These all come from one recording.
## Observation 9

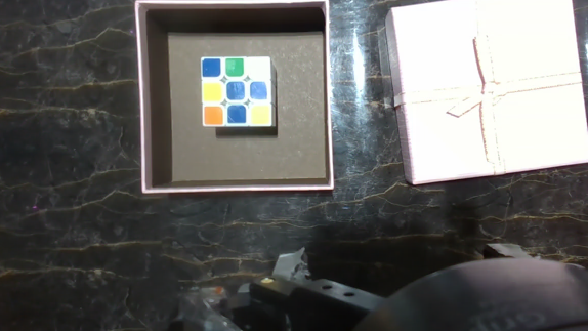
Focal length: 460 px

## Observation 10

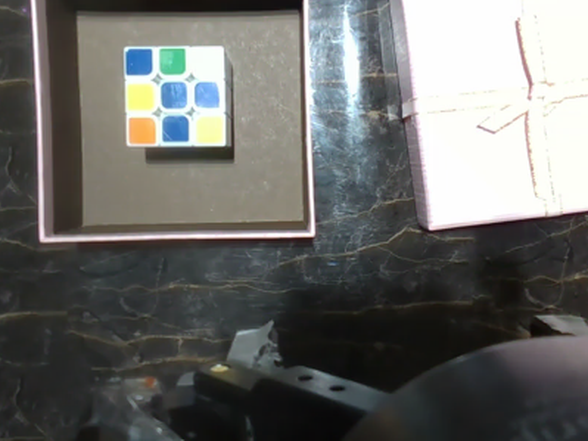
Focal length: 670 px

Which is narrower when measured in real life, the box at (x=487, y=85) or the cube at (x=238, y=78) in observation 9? the cube
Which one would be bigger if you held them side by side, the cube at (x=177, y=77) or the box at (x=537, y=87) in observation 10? the box
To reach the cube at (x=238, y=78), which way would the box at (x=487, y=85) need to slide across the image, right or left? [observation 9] left
